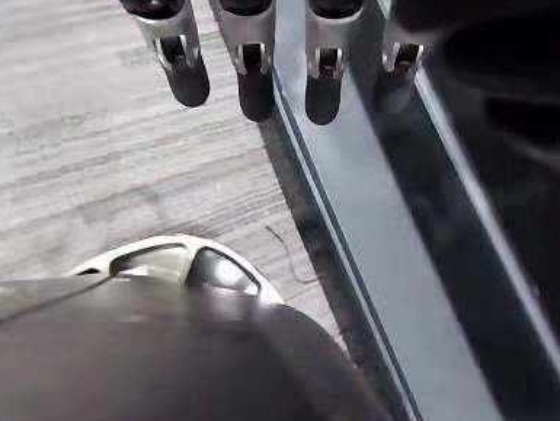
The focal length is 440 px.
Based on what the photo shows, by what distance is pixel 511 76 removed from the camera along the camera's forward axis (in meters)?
0.071

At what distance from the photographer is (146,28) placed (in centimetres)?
12.1

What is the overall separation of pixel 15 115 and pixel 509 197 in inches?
25.29

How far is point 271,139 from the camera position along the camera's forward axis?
0.656 m

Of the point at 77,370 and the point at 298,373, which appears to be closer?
the point at 77,370

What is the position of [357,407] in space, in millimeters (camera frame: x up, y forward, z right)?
(-72, 161, 29)

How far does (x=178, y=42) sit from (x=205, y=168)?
0.498 meters

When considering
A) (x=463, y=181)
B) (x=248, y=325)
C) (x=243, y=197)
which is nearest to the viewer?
(x=248, y=325)

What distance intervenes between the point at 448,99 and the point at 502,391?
0.376 meters

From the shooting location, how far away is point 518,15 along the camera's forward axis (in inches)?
2.50

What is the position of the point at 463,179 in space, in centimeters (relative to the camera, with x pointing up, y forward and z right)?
(4.0, 56.7, 24.0)

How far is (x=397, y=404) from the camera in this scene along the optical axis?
0.517 meters

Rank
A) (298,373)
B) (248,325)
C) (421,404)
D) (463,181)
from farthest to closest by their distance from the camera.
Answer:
(463,181)
(421,404)
(248,325)
(298,373)

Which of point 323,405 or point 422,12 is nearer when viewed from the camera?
point 422,12

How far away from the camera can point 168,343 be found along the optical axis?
0.164 metres

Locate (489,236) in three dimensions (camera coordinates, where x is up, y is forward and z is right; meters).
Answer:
(-0.034, 0.561, 0.272)

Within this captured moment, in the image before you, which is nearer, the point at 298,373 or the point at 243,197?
the point at 298,373

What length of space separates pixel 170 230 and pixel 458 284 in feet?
1.234

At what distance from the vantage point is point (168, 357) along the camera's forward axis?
0.155 meters

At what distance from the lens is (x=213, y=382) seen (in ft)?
0.482

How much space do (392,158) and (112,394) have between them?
0.472 m

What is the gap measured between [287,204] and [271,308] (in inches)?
16.22

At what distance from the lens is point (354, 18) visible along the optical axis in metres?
0.127
